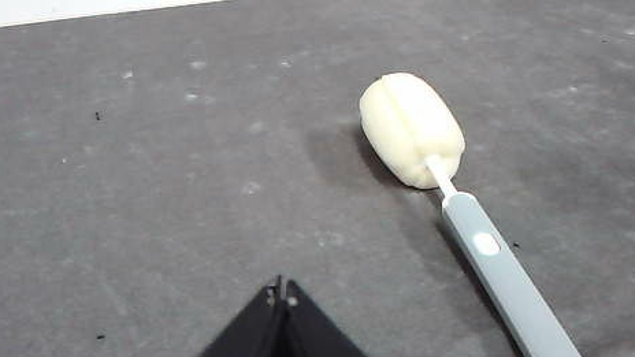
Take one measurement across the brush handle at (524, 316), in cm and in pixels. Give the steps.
True size ≈ 1.9 cm
Edge pixels: (508, 327), (545, 304)
Size in the image = √((545 - 508)² + (327 - 304)²) = 44 px
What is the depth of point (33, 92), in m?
0.541
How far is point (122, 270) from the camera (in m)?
0.330
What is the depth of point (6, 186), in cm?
40.9
